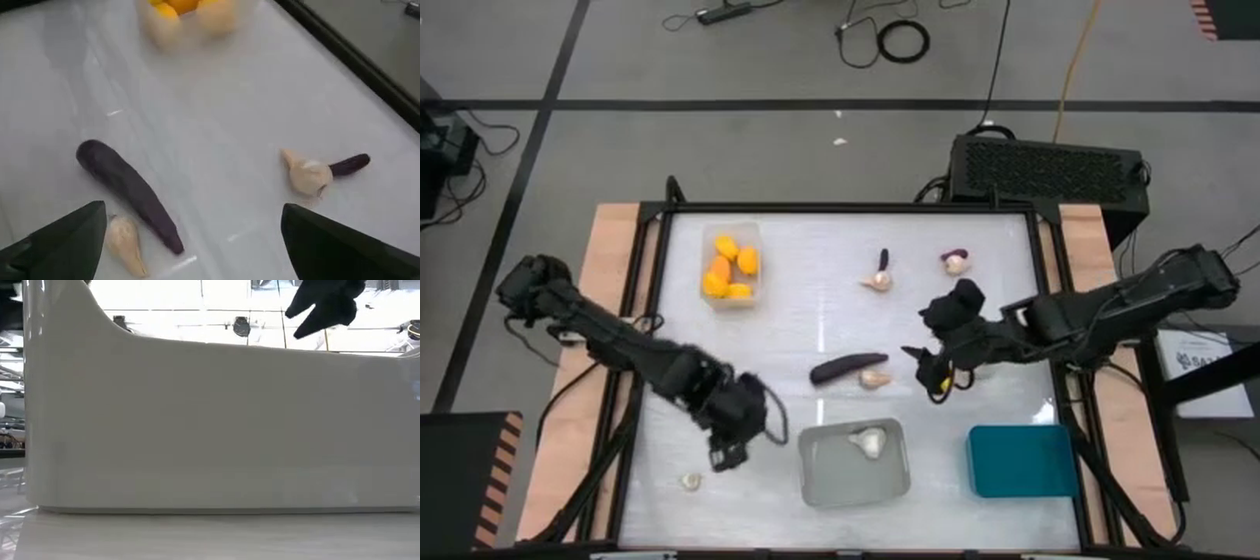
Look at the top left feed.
Q: What side-to-side motion aligns the claw with the eggplant at (128, 192)?
A: 5.5 cm to the left
Q: Should the jaws be shifted right to match up with the bulb at (125, 244)?
A: nope
Q: In this picture, how far from the camera is the eggplant at (128, 192)?
A: ~31.0 cm
Q: Gripper frame: the bulb at (125, 244)'s up/down offset from the tool axis?
A: 11.8 cm down
